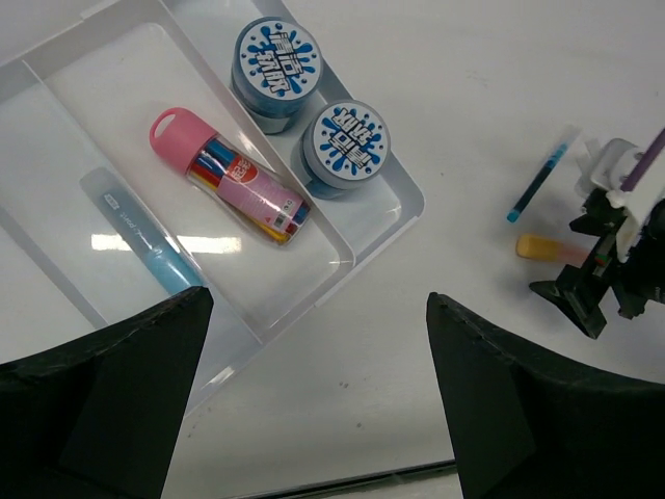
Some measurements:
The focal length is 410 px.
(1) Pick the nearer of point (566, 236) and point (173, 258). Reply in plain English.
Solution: Going with point (173, 258).
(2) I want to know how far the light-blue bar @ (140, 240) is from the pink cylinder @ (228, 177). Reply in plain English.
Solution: Estimated: 8.2 centimetres.
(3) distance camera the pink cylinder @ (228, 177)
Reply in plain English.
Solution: Around 30.1 centimetres.
